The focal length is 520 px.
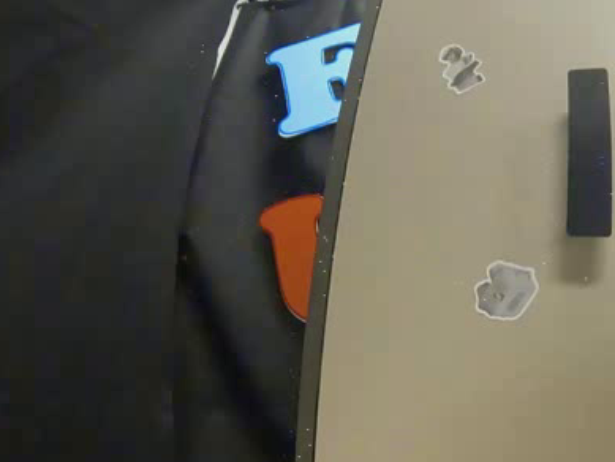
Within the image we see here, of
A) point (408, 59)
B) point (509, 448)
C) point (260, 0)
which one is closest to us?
point (509, 448)

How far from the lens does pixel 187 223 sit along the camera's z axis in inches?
39.96

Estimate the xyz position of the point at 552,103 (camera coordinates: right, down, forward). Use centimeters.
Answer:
(18.1, -12.1, 35.1)

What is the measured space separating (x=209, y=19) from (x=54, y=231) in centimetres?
67.1

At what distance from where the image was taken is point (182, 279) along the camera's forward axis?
39.21 inches

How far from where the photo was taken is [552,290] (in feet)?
1.036

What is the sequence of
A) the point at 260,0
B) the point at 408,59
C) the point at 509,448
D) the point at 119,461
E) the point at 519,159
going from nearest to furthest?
the point at 509,448, the point at 519,159, the point at 408,59, the point at 119,461, the point at 260,0

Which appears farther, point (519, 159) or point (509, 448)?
point (519, 159)

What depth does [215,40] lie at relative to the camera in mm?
1129

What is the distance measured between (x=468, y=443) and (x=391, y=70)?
1.204 feet

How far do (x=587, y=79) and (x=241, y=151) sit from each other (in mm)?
775

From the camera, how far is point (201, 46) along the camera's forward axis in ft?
3.552

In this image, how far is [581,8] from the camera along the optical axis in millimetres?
360

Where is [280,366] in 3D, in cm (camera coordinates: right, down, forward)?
(-5.7, 28.6, 92.9)

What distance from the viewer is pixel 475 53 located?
1.323ft

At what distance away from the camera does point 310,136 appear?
0.970 meters

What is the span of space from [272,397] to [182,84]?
752mm

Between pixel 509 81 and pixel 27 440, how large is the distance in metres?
0.829

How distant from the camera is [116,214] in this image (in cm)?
86.9

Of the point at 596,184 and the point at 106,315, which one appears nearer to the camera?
the point at 596,184

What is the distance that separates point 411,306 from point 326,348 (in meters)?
0.083

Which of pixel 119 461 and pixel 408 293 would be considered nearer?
pixel 408 293

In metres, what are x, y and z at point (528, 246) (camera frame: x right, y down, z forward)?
(0.156, 0.009, 0.334)
